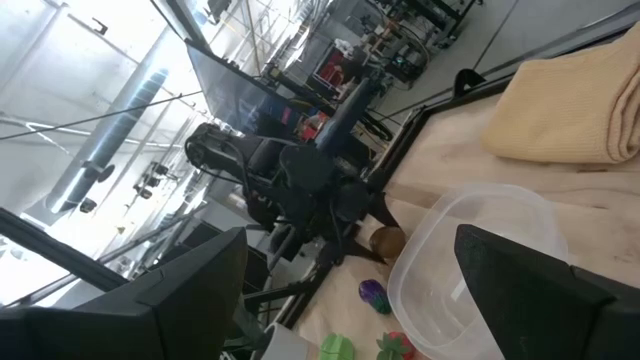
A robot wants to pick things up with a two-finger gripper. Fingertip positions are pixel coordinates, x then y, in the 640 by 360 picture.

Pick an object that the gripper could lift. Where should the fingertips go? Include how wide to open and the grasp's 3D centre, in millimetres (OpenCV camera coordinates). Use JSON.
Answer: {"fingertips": [[518, 213], [544, 187]], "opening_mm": 36, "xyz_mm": [214, 18, 330]}

